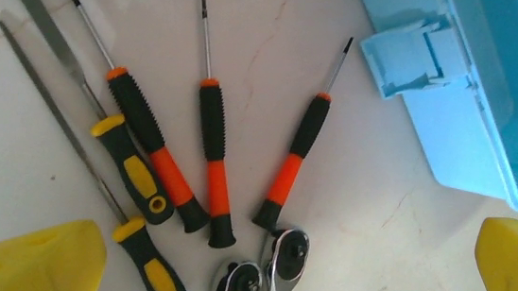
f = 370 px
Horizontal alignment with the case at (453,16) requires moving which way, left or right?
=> The case at (453,16)? right.
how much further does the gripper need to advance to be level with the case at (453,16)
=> About 0.153m, forward only.
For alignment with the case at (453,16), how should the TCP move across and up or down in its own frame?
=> It's 0.099m to the right and 0.021m up.
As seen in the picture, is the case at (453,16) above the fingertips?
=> Yes.
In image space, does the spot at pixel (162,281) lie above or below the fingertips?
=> In the 2D image, the spot at pixel (162,281) is below the fingertips.
